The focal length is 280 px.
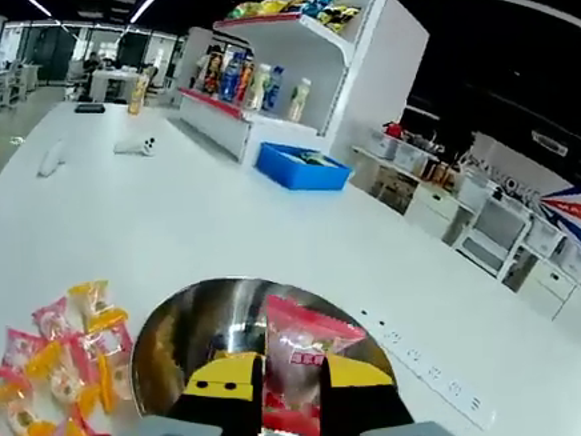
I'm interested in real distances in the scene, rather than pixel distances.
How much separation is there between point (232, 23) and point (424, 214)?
1946mm

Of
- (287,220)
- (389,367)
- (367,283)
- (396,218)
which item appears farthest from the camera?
(396,218)

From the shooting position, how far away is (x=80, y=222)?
368 millimetres

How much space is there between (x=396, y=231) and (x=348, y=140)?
220.5 centimetres

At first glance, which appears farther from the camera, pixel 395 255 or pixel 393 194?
pixel 393 194

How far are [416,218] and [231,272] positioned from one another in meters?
2.11

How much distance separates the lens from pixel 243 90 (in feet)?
3.50

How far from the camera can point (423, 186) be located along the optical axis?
2.12 metres

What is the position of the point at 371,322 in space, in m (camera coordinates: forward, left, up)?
(0.388, -0.120, -0.155)

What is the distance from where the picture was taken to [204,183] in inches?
26.46

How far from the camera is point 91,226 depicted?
37.2cm

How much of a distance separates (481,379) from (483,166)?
7010 millimetres

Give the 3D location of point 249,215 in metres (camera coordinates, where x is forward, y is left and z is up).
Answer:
(0.588, 0.085, 0.006)

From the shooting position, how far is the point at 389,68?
264.5 centimetres

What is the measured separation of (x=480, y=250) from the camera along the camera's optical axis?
1.79 metres

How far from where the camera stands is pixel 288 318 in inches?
4.50

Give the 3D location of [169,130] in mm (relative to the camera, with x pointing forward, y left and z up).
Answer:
(1064, 507, 369)

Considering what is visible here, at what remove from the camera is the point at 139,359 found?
0.15 meters

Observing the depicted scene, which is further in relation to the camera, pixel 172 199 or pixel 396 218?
pixel 396 218

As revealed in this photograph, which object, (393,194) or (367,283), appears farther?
(393,194)

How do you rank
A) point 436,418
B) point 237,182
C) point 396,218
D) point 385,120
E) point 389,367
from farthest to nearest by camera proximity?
point 385,120 → point 396,218 → point 237,182 → point 436,418 → point 389,367

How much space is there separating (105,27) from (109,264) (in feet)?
24.15

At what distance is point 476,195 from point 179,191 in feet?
6.68
